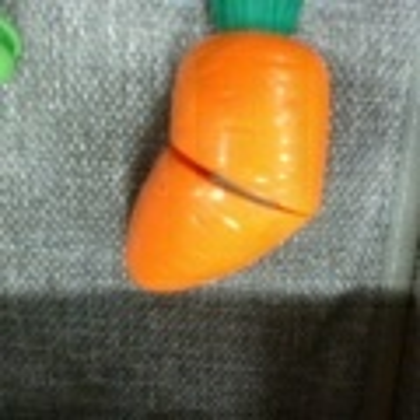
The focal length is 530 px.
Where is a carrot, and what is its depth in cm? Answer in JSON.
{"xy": [239, 173], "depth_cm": 10.5}
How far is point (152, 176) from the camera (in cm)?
11.8
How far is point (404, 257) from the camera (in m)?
0.147
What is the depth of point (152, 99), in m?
0.130
